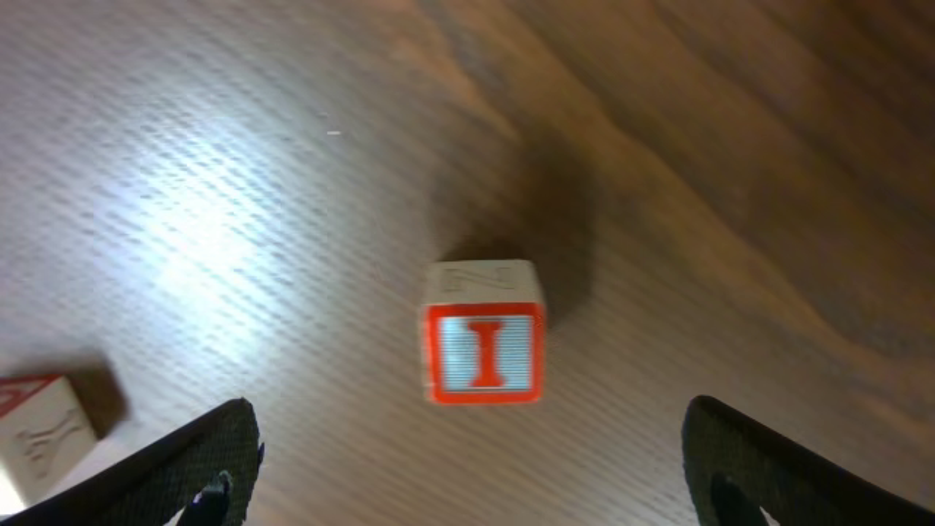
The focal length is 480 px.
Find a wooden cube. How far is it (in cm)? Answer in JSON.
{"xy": [482, 306], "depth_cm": 11.7}
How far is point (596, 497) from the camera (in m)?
0.174
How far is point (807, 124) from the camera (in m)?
0.128
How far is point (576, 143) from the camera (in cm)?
13.2
